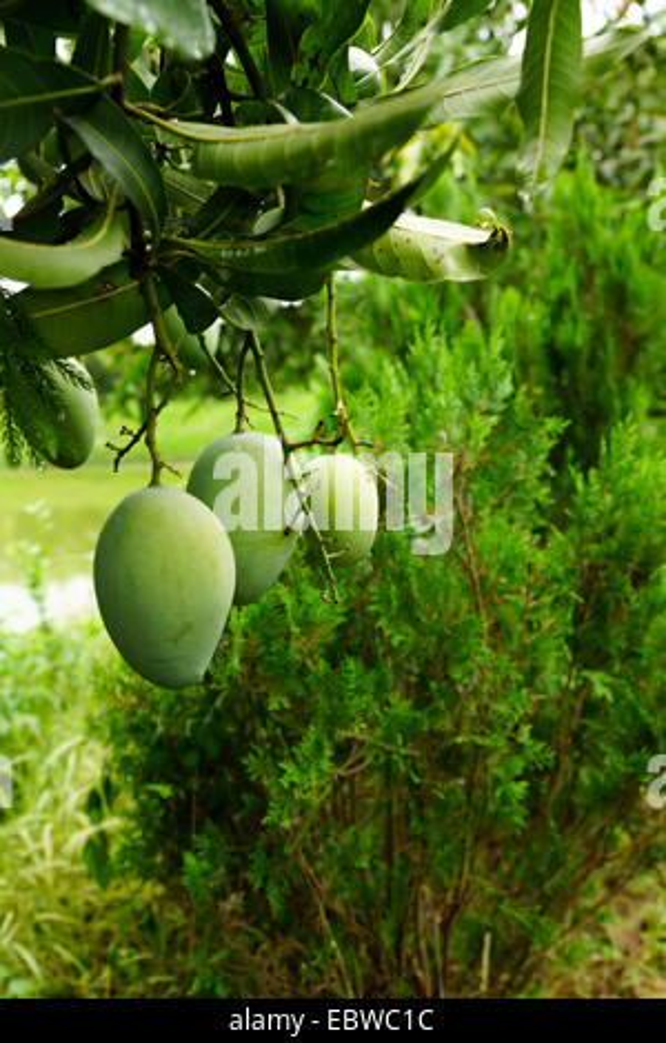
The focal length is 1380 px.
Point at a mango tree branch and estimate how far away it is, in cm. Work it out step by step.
Position in the image: (287, 456)
Edge pixels: (249, 331), (336, 602)
Size in the image = √((336 - 249)² + (602 - 331)²) = 285 px
Real size ≈ 19.7 cm
Depth = focal length × real size / size in the image = 1380 × 19.7 / 285 = 95.4 cm
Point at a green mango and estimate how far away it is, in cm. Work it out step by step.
Position in the image: (165, 584)
Edge pixels: (156, 487), (174, 686)
Size in the image = √((174 - 156)² + (686 - 487)²) = 200 px
Real size ≈ 12.4 cm
Depth = focal length × real size / size in the image = 1380 × 12.4 / 200 = 85.6 cm
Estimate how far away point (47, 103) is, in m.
0.737
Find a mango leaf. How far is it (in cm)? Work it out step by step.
Position in the image: (305, 145)
Edge pixels: (194, 165), (422, 120)
Size in the image = √((422 - 194)² + (165 - 120)²) = 232 px
Real size ≈ 11.8 cm
Depth = focal length × real size / size in the image = 1380 × 11.8 / 232 = 70.2 cm
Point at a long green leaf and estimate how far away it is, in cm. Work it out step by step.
Position in the image: (305, 240)
Edge pixels: (165, 240), (418, 185)
Size in the image = √((418 - 165)² + (240 - 185)²) = 259 px
Real size ≈ 13.7 cm
Depth = focal length × real size / size in the image = 1380 × 13.7 / 259 = 73.0 cm
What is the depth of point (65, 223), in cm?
85.3
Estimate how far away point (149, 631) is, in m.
0.850
